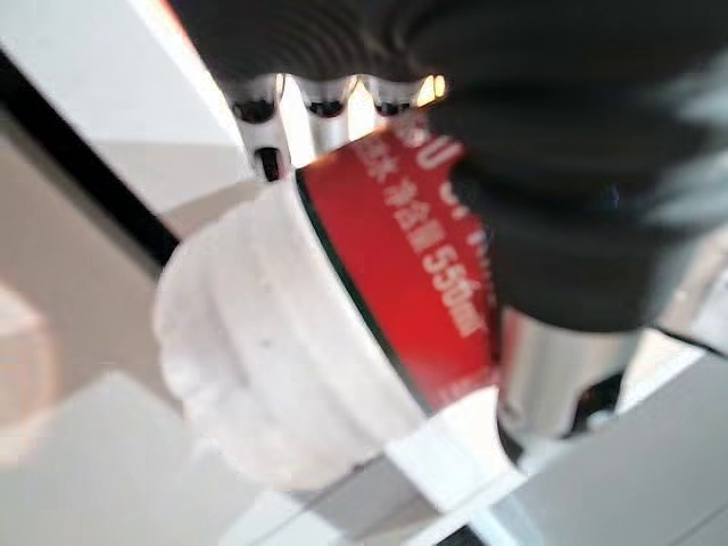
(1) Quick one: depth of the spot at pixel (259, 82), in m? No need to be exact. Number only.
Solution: 0.09
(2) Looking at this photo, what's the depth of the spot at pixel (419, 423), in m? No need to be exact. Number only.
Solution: 0.07
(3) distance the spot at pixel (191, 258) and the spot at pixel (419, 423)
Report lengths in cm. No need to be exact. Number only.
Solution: 7
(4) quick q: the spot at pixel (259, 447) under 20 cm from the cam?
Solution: Yes.
